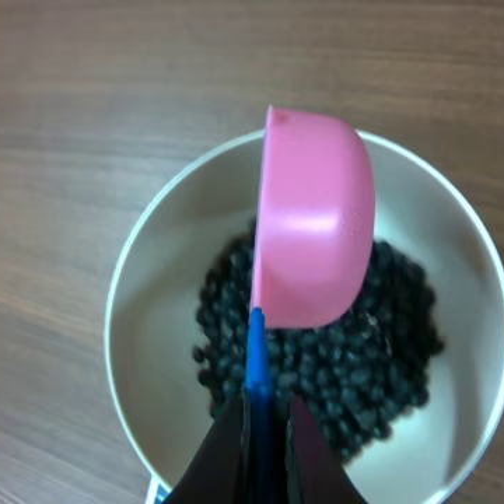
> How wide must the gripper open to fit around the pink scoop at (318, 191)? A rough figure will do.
about 3 cm
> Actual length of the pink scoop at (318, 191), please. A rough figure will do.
about 6 cm
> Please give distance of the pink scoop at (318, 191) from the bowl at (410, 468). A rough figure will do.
about 12 cm
